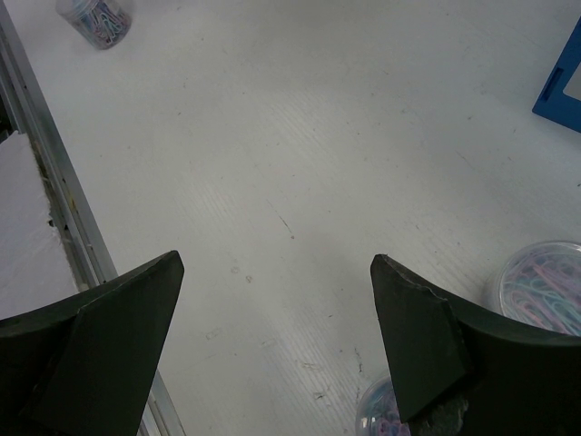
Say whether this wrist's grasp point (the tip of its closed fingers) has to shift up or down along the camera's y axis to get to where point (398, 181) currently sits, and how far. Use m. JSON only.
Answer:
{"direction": "up", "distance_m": 0.048}

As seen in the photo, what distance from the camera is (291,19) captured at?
345 millimetres

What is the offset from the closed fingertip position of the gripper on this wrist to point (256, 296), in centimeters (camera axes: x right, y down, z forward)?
(-2.1, 4.1, 12.9)

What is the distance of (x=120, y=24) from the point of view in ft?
1.37

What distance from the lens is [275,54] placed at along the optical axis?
33.9cm

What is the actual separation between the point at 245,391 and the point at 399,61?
288mm

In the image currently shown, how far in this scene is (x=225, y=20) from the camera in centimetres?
37.5

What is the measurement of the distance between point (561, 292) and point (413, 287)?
0.394 feet

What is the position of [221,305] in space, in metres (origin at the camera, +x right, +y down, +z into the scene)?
(-0.056, 0.066, 0.286)

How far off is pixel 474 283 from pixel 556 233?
59 millimetres

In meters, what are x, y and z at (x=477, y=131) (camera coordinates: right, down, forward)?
(0.136, -0.067, 0.256)

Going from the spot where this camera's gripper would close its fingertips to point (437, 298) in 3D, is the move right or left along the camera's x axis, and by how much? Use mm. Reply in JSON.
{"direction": "right", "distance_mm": 46}

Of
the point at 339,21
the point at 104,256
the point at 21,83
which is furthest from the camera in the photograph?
the point at 21,83

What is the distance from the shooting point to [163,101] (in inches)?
14.70

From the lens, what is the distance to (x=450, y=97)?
0.27 metres

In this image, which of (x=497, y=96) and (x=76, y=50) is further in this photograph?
(x=76, y=50)

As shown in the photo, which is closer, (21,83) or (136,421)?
(136,421)

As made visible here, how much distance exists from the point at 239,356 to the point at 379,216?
15.0cm

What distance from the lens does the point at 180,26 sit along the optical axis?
1.304 feet

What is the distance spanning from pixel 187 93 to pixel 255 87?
7.9 centimetres

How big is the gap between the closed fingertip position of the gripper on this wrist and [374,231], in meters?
0.13

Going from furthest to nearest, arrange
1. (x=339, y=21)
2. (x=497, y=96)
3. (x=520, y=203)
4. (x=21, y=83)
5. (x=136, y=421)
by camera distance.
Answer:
(x=21, y=83) > (x=339, y=21) > (x=497, y=96) > (x=520, y=203) > (x=136, y=421)

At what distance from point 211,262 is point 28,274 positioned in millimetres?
218

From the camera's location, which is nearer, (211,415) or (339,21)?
(211,415)

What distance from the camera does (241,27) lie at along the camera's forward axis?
0.36m

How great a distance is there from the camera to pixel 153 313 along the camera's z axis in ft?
0.40

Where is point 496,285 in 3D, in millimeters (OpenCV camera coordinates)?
(113, 34, 194)
